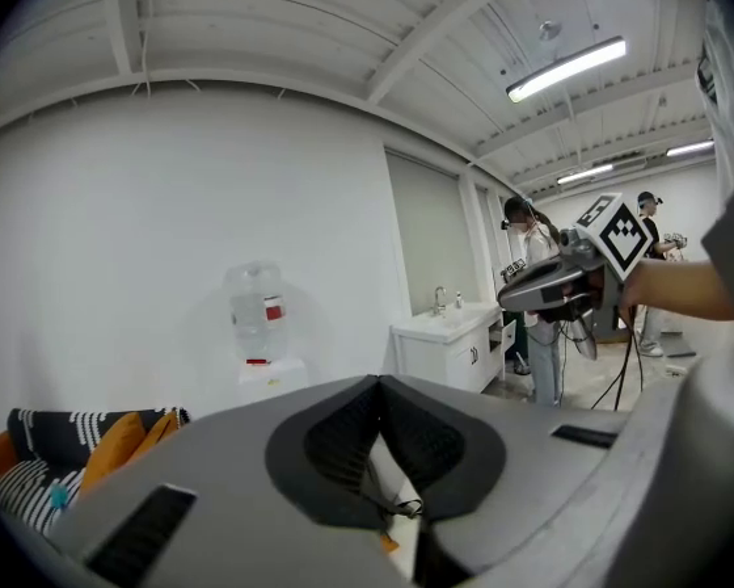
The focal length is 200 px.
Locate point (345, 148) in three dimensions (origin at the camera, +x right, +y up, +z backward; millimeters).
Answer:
(-178, 1158, -1344)

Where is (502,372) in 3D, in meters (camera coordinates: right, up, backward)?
(1.306, -0.780, -1.648)

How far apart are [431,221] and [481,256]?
3.501 feet

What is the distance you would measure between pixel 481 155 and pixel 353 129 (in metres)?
1.94

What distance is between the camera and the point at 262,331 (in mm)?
802

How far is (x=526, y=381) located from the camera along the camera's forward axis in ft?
4.92

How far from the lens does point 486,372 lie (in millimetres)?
1453

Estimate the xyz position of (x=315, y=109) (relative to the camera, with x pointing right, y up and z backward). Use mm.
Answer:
(-430, 1485, -1193)

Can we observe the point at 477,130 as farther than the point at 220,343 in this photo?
Yes

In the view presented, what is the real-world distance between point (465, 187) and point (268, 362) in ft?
10.24

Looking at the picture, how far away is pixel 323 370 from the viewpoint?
3.988 feet

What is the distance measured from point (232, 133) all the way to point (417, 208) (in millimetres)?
1752

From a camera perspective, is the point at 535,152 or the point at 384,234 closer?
the point at 384,234

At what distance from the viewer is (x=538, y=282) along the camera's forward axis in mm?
188

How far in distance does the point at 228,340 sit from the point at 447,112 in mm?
2800

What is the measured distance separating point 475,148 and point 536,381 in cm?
290.1

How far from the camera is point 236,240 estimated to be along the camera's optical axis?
97.0 cm

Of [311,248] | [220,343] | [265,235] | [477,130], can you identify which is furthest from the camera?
[477,130]

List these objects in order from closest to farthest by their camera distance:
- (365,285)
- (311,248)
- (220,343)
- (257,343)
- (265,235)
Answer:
(257,343) → (220,343) → (265,235) → (311,248) → (365,285)

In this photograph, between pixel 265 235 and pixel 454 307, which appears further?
pixel 454 307

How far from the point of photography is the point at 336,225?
1294 millimetres

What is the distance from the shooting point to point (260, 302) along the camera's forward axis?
796 mm

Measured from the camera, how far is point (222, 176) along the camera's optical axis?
903 millimetres
